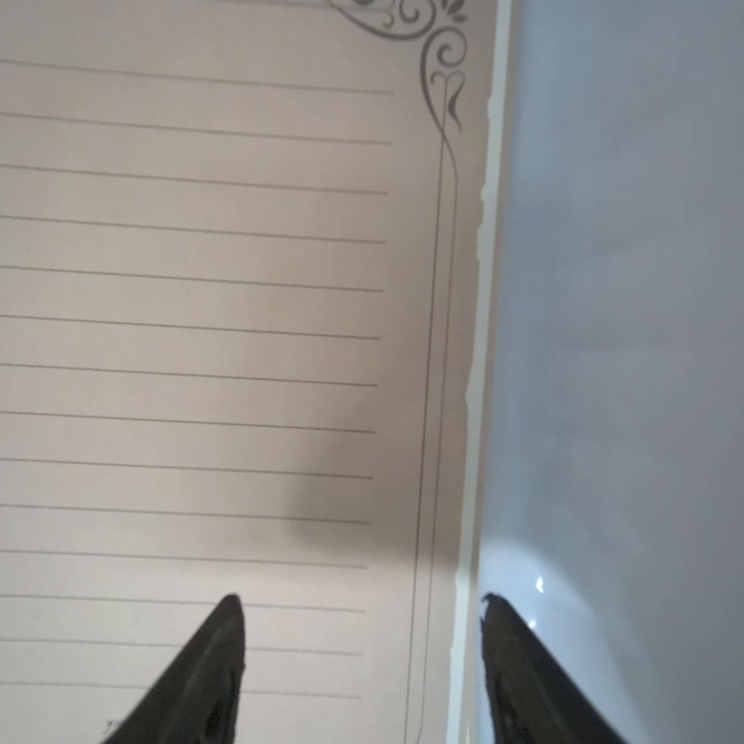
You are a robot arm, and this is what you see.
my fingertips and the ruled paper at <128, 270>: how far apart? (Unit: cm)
~9.9 centimeters
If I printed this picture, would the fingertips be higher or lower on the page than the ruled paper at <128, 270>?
lower
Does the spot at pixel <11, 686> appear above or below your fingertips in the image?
below
